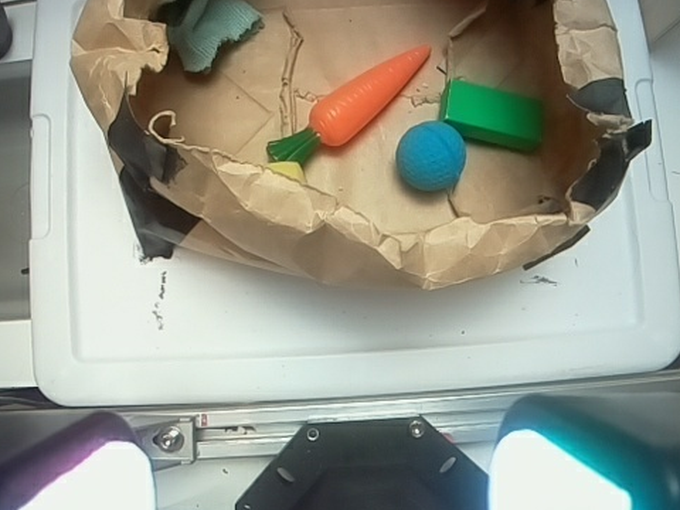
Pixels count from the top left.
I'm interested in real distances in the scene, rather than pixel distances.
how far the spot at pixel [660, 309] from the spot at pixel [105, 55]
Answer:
Best guess: 34.1 centimetres.
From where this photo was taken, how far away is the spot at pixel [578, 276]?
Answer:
29.5 centimetres or so.
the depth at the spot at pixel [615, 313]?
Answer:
Looks like 29.3 centimetres.
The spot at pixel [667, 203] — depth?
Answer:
Looks like 30.4 centimetres.
